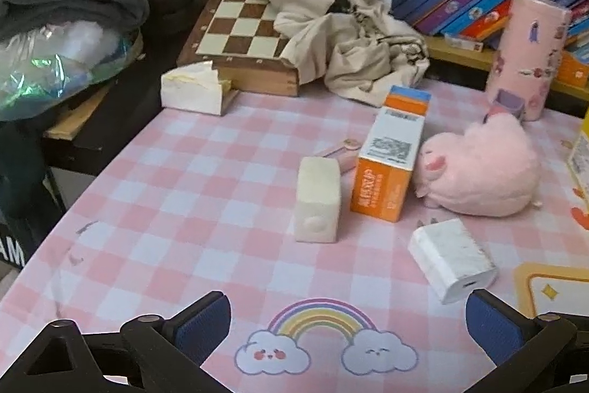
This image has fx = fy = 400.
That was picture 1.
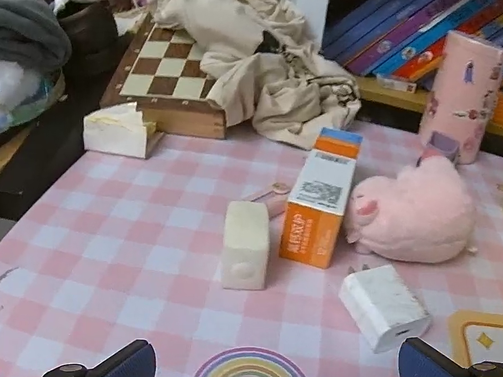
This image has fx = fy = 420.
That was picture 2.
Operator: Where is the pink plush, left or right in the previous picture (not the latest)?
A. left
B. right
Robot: B.
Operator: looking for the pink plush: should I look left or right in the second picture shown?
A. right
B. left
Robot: A.
